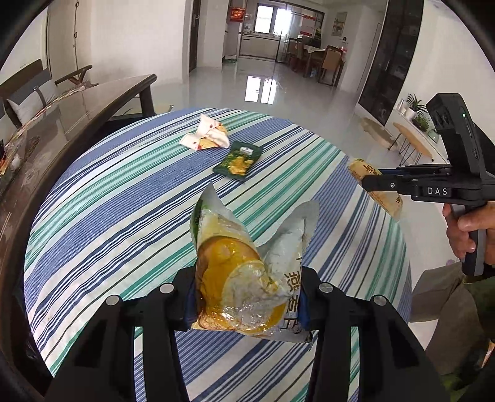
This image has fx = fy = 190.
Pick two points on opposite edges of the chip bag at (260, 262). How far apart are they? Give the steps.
Actual span ~ 5.0 cm
Edges: (197, 259), (301, 265)
Apparent span = sqrt((301 - 197)**2 + (265 - 259)**2) = 104 px
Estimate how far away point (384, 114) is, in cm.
181.0
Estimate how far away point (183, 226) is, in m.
0.22
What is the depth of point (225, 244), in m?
0.09
